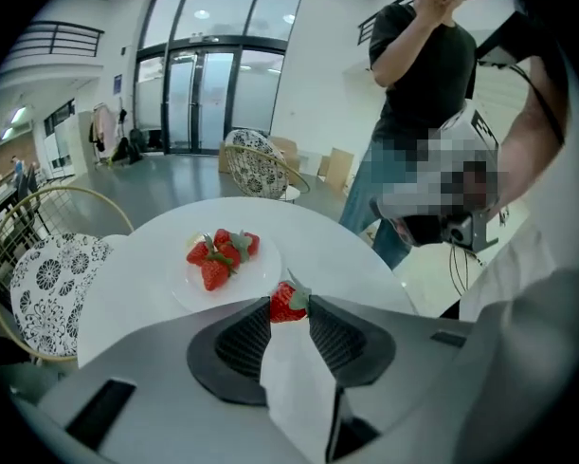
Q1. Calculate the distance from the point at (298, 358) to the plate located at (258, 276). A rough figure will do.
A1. I get 0.1 m.

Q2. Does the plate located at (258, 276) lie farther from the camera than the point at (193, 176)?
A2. No

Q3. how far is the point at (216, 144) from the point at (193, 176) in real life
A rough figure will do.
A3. That's roughly 1.3 m.

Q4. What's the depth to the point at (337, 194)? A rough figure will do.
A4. Maybe 2.9 m.

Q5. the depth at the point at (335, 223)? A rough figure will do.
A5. Depth: 0.3 m.

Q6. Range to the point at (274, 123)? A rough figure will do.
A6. I'd estimate 2.5 m.

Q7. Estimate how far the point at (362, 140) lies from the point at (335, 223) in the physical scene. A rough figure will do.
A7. Close to 3.8 m.

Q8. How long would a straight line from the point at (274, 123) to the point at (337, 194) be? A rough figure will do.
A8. About 2.0 m apart.

